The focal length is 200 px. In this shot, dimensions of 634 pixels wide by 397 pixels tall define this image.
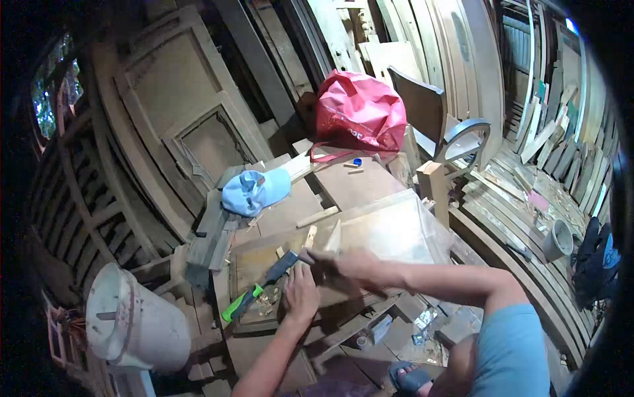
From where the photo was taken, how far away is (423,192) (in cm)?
78.9

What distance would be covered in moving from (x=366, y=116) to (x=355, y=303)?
651 millimetres

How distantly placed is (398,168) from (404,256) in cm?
46.8

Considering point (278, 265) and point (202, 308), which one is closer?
point (278, 265)

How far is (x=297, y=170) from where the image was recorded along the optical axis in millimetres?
743

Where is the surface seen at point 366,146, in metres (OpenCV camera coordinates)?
(0.205, -0.223, 0.769)

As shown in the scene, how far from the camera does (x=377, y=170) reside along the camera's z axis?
697 mm

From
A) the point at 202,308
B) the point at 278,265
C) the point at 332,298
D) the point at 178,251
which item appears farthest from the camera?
the point at 178,251

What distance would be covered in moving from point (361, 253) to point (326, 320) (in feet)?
0.606

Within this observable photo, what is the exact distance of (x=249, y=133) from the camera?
0.834m

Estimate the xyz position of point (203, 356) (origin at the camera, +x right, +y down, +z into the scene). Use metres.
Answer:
(-0.339, 0.467, 0.416)

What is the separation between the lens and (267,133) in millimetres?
1037

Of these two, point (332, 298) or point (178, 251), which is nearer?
point (332, 298)

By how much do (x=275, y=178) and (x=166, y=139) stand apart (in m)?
0.546

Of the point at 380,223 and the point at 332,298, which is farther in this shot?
the point at 380,223

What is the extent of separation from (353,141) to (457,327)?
3.457ft

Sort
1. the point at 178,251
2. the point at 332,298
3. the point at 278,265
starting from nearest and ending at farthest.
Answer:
the point at 332,298 < the point at 278,265 < the point at 178,251

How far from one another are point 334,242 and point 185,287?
603mm

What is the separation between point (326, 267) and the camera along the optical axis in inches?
15.97

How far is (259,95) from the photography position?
963 millimetres

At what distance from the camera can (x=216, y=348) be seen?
431 mm

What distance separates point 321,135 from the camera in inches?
32.69

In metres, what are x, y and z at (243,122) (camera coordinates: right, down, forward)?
(-0.310, -0.351, 0.806)
